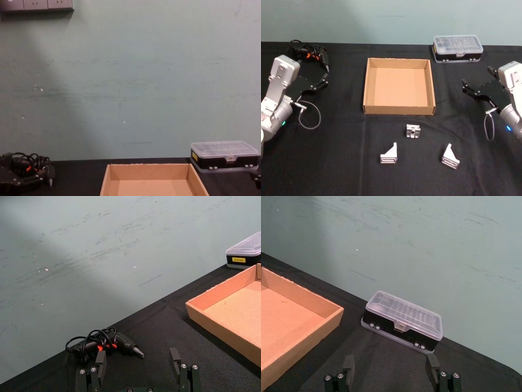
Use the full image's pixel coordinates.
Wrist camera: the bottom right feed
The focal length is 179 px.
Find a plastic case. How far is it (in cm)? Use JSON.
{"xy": [404, 322], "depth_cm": 33.2}
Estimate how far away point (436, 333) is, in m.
0.325
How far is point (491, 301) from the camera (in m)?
0.592
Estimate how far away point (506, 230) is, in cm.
51.2
